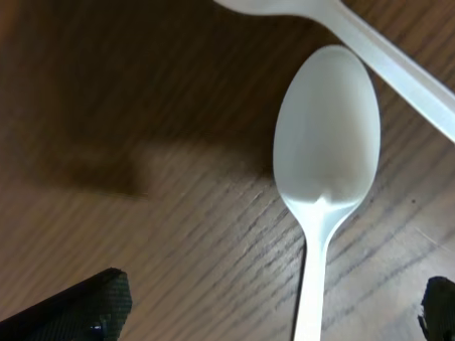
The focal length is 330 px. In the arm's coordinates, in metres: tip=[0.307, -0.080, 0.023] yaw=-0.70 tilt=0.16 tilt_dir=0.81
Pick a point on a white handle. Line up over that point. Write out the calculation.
White handle: at (311, 297)
Where the gripper would land: (273, 242)
Offset right in the image ≈ 0.016 m
Offset up in the image ≈ -0.025 m
Image right, in the arm's axes = (cos(yaw), sin(yaw)) = (cos(-0.70), sin(-0.70)) = (0.765, -0.644)
Image up, in the arm's axes = (-sin(yaw), cos(yaw)) = (0.644, 0.765)
Move = offset right · image right + offset up · image up = 0.016 · (0.765, -0.644) + (-0.025) · (0.644, 0.765) = (-0.004, -0.029) m
Target = tip + move = (0.307, -0.080) + (-0.004, -0.029) = (0.303, -0.109) m
Length of the move = √((-0.004)² + (-0.029)²) = 0.029 m
Already lined up (within 0.02 m)? 0.029 ≥ 0.02, so no
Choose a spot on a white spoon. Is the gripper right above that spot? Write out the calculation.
White spoon: at (327, 132)
Where the gripper would land: (273, 242)
Offset right in the image ≈ 0.019 m
Offset up in the image ≈ 0.045 m
Image right, in the arm's axes = (cos(yaw), sin(yaw)) = (cos(-0.70), sin(-0.70)) = (0.765, -0.644)
Image up, in the arm's axes = (-sin(yaw), cos(yaw)) = (0.644, 0.765)
Move = offset right · image right + offset up · image up = 0.019 · (0.765, -0.644) + 0.045 · (0.644, 0.765) = (0.044, 0.022) m
Target = tip + move = (0.307, -0.080) + (0.044, 0.022) = (0.351, -0.058) m
Length of the move = √(0.044² + 0.022²) = 0.049 m
Lined up (within 0.02 m)? 0.049 ≥ 0.02, so no
